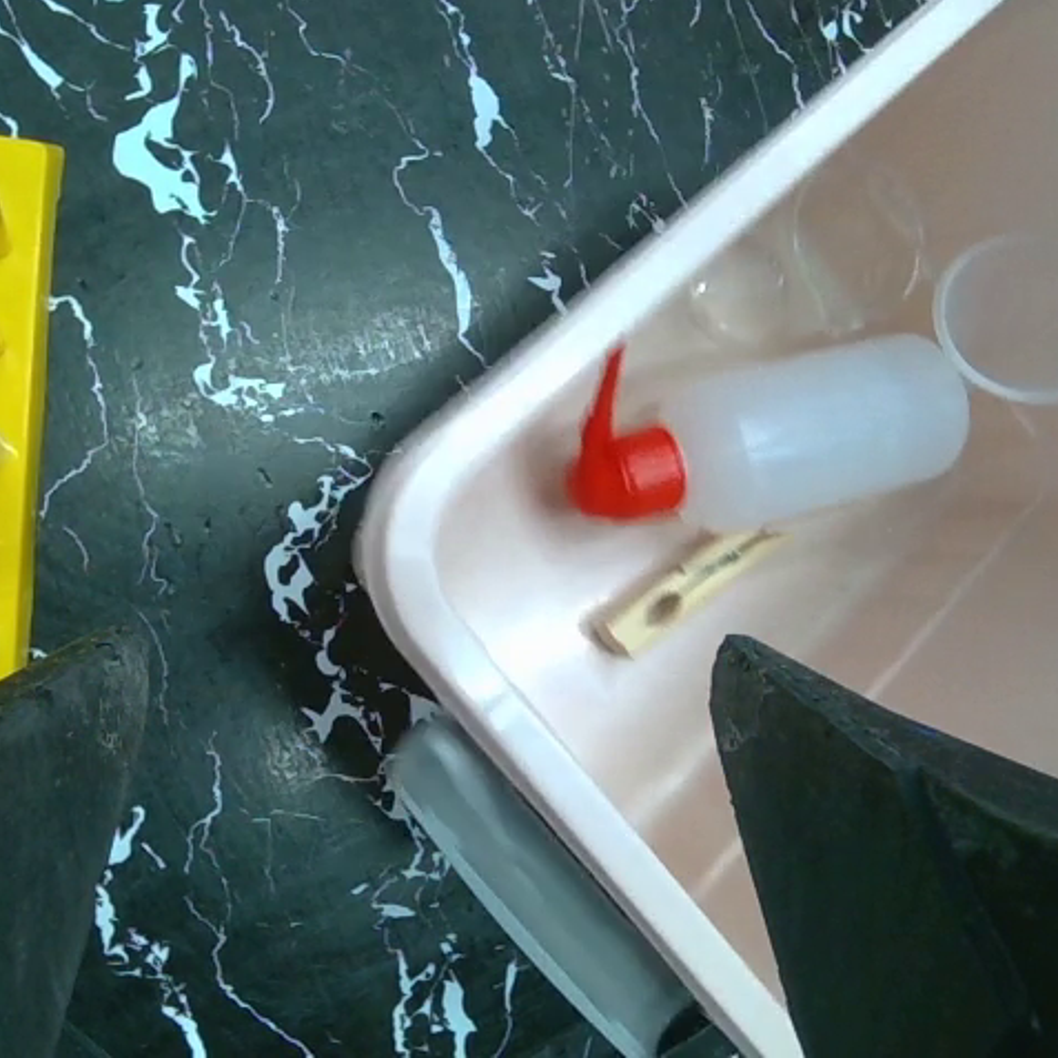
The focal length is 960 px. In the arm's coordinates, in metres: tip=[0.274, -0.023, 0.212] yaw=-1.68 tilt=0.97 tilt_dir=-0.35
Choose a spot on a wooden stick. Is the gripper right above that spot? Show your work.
Wooden stick: pixel (682, 591)
Where the gripper would land: (242, 609)
Offset right in the picture ≈ 0.168 m
Offset up in the picture ≈ 0.007 m
Picture right, in the arm's axes = (cos(yaw), sin(yaw)) = (cos(-1.68), sin(-1.68)) = (-0.109, -0.994)
Picture up, in the arm's axes = (-sin(yaw), cos(yaw)) = (0.994, -0.109)
Move = offset right × picture right + offset up × picture up = 0.168 × (-0.109, -0.994) + 0.007 × (0.994, -0.109) = (-0.011, -0.168) m
New position = tip + move = (0.274, -0.023) + (-0.011, -0.168) = (0.263, -0.191) m
Distance to move = √((-0.011)² + (-0.168)²) = 0.168 m
Lined up (within 0.02 m)? 0.168 ≥ 0.02, so no
